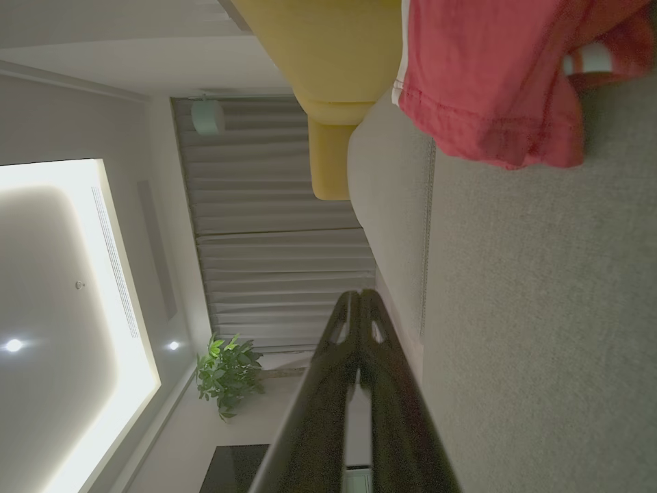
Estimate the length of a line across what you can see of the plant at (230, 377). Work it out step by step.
Physical span ~ 60.2 cm
Edges: (198, 379), (257, 376)
Span in pixels = sqrt((257 - 198)**2 + (379 - 376)**2) = 59 px
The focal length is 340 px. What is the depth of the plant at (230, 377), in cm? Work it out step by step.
Depth = focal length * physical span / span in pixels = 340 * 60.2 / 59 = 346.9 cm
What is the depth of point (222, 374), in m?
3.499
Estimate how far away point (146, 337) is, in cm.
305.0
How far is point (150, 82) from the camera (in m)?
2.543
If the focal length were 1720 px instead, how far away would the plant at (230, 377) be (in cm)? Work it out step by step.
Depth = focal length * physical span / span in pixels = 1720 * 60.2 / 59 = 1755.0 cm
